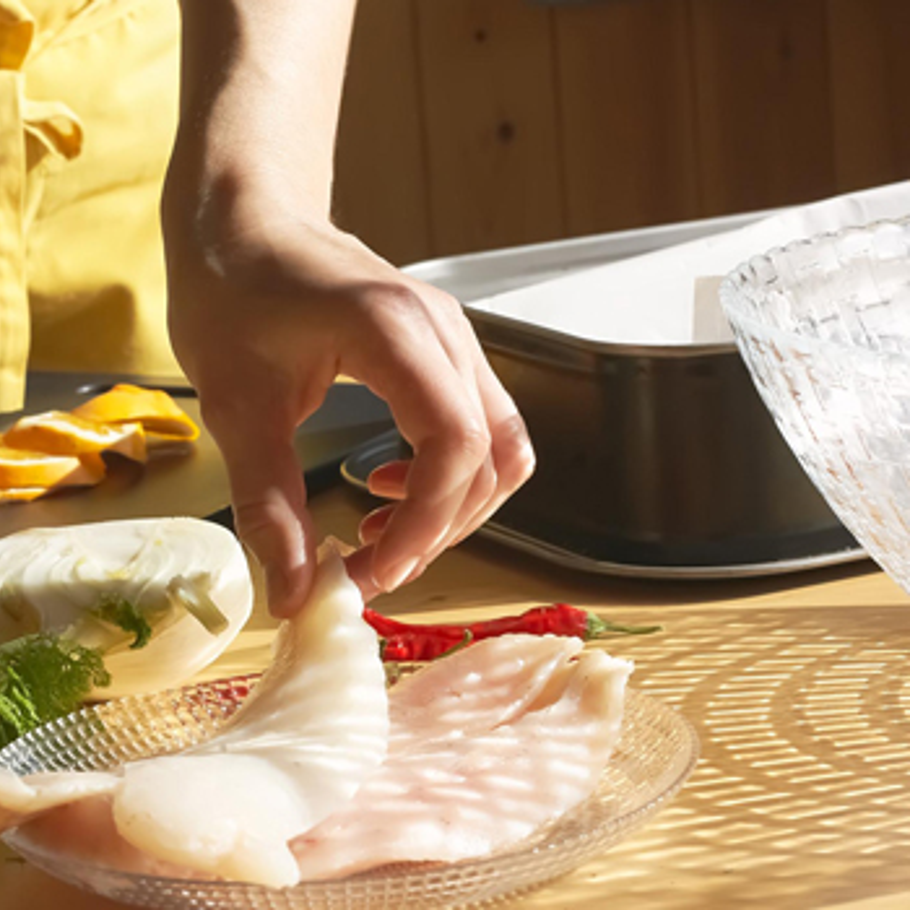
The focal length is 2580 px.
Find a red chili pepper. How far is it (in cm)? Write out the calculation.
Position in the image: (492, 627)
Opposite edges: (383, 638), (661, 627)
Apparent size = sqrt((661 - 383)^2 + (638 - 627)^2) = 278 px
True size: about 11.0 cm
Distance from the camera = focal length * true size / apparent size = 2580 * 11.0 / 278 = 102.1 cm
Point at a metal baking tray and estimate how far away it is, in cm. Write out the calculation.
Position in the image: (635, 438)
Opposite edges: (412, 266), (812, 568)
Apparent size = sqrt((812 - 412)^2 + (568 - 266)^2) = 501 px
True size: about 20.6 cm
Distance from the camera = focal length * true size / apparent size = 2580 * 20.6 / 501 = 106.1 cm
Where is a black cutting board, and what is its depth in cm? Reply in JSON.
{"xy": [118, 497], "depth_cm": 125.9}
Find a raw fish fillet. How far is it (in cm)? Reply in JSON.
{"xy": [211, 778], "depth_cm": 81.1}
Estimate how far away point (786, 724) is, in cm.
93.2
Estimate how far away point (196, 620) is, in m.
0.966
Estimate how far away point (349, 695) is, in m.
0.849
